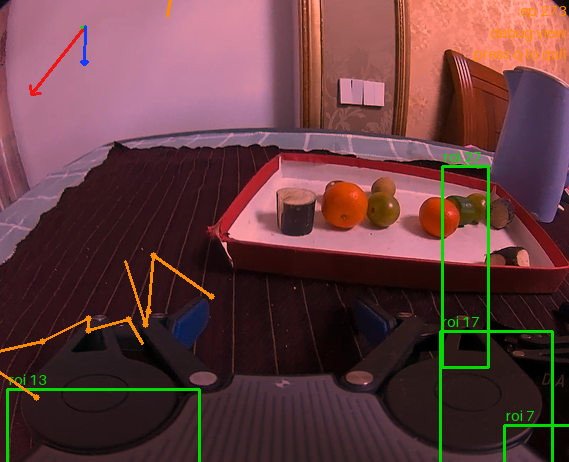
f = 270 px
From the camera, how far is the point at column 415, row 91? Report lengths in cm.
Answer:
84.4 centimeters
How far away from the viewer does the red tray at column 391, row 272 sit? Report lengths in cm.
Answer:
17.0 centimeters
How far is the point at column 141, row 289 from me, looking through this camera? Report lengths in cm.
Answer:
18.4 centimeters
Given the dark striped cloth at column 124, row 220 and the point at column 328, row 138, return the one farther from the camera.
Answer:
the point at column 328, row 138
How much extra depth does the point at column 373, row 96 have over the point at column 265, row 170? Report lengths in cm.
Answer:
50.5 centimeters
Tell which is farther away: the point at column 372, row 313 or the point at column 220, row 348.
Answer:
the point at column 220, row 348
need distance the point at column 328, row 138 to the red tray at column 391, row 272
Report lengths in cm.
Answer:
43.3 centimeters
